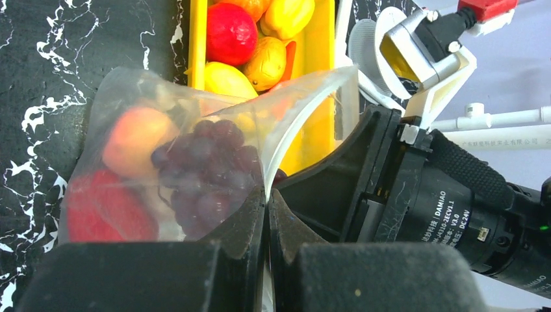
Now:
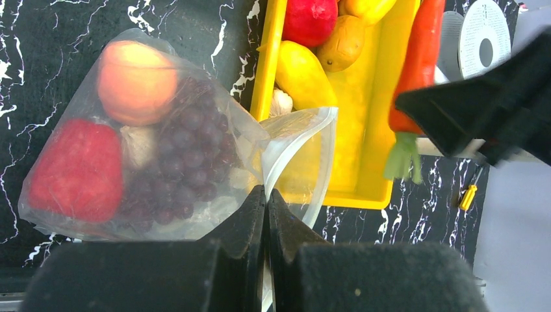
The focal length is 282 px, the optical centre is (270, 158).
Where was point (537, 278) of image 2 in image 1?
hidden
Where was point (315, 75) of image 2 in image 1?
[245, 92]
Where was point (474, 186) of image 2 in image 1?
hidden
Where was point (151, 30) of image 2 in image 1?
[66, 65]
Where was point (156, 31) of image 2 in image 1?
[73, 65]
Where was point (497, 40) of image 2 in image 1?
[406, 42]
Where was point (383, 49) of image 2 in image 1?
[308, 58]
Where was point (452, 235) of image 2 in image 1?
hidden
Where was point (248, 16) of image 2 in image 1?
[171, 41]
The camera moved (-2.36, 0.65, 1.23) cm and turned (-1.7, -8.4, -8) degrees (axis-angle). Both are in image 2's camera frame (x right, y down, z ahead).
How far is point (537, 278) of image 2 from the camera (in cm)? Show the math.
Match in image 1: hidden, so can't triangulate
Estimated depth ≈ 65.4 cm
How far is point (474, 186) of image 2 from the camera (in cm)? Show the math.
Match in image 1: hidden, so can't triangulate
Estimated depth ≈ 67.1 cm
